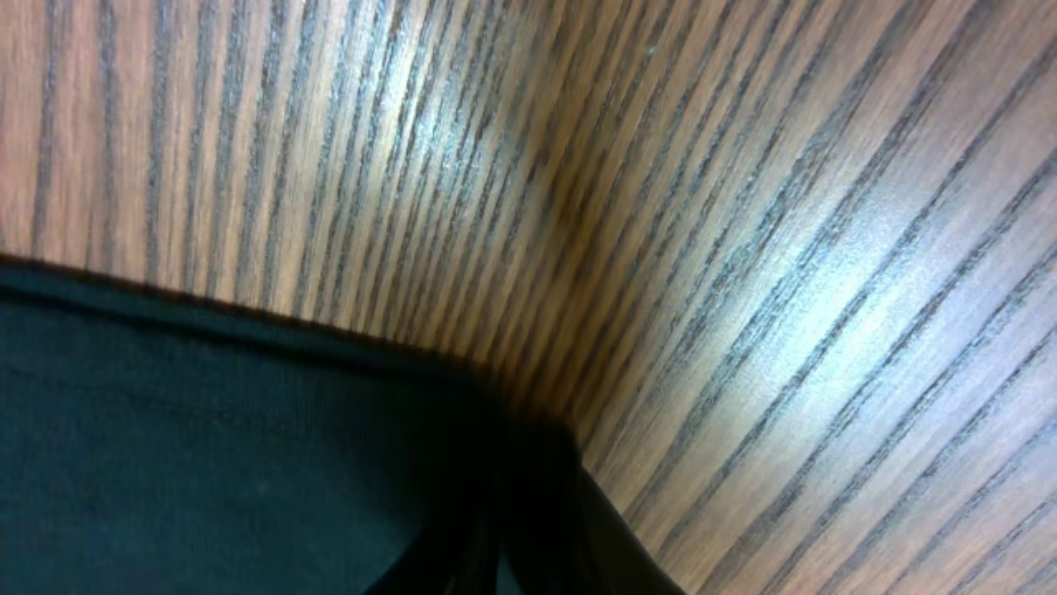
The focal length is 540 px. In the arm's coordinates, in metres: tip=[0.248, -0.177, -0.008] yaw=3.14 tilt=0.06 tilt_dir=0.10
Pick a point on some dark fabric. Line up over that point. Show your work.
Dark fabric: pixel (248, 453)
Where the gripper would land: (522, 492)
Gap right in the picture: about -0.049 m
Gap up in the picture: about 0.005 m
Picture right, in the arm's axes = (cos(yaw), sin(yaw)) = (cos(3.14), sin(3.14)) = (-1.000, 0.002)
Picture up, in the arm's axes = (-sin(yaw), cos(yaw)) = (-0.002, -1.000)
Move = gap right * picture right + gap up * picture up = -0.049 * (-1.000, 0.002) + 0.005 * (-0.002, -1.000) = (0.049, -0.005) m
New position = tip + move = (0.248, -0.177) + (0.049, -0.005) = (0.297, -0.182) m
Distance to move = sqrt(0.049^2 + (-0.005)^2) = 0.049 m
Lined up before the move (within 0.02 m)? 0.049 >= 0.02, so no
